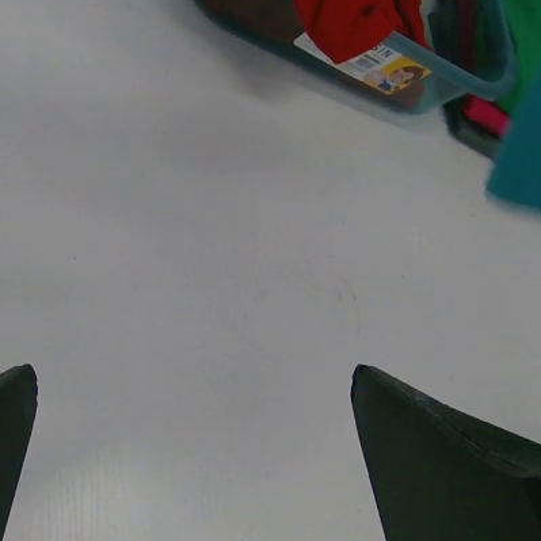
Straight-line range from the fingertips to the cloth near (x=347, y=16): three hundred thirty-five millimetres.
